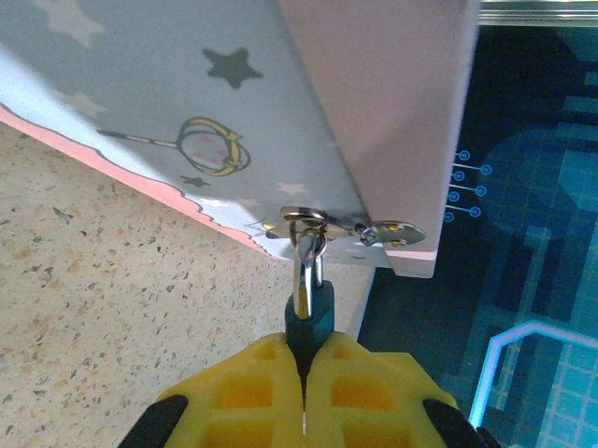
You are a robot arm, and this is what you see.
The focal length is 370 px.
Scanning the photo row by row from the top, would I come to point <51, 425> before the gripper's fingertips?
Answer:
No.
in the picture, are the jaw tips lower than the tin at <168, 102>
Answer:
Yes.
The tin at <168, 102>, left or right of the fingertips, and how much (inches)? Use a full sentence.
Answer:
The TCP must translate sideways to align with the tin at <168, 102>, by 0.8 inches to the left.
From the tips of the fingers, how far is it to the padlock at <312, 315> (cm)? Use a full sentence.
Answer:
From the fingertips, the distance to the padlock at <312, 315> comes to 1.6 centimetres.
